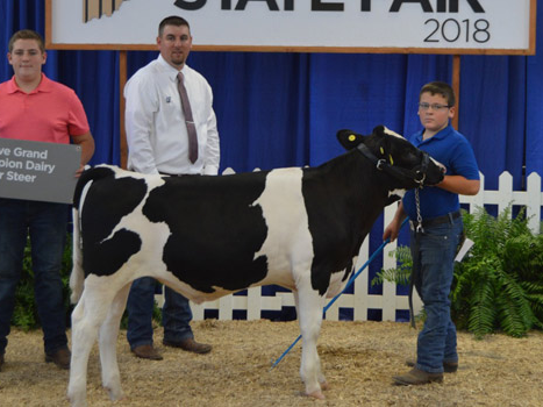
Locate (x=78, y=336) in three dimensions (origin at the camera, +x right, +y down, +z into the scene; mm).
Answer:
(-1039, 717, 4023)

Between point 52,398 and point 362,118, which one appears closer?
point 52,398

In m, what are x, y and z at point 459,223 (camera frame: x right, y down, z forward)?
(1.17, 0.13, 4.70)

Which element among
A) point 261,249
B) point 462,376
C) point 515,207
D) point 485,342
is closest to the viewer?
point 261,249

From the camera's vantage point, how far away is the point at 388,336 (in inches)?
246

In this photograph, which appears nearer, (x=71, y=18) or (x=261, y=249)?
(x=261, y=249)

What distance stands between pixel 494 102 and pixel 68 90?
154 inches

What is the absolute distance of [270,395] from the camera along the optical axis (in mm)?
4415

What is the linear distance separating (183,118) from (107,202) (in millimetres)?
1466

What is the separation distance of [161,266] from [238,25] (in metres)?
3.00

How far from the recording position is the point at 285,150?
280 inches

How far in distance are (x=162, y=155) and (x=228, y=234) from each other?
4.66 feet

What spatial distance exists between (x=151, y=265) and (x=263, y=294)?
10.2 ft

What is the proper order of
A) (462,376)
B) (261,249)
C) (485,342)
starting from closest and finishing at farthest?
(261,249) → (462,376) → (485,342)

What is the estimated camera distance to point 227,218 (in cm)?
417

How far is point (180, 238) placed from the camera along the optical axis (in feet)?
13.4

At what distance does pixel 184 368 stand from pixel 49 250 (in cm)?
121

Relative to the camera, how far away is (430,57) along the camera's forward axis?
691 cm

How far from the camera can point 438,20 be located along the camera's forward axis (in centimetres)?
640

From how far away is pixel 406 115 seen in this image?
6.84 m

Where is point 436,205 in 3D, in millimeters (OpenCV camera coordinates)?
(1007, 11, 4595)

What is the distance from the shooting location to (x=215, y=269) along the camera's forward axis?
13.6ft

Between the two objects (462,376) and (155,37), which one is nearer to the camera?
(462,376)
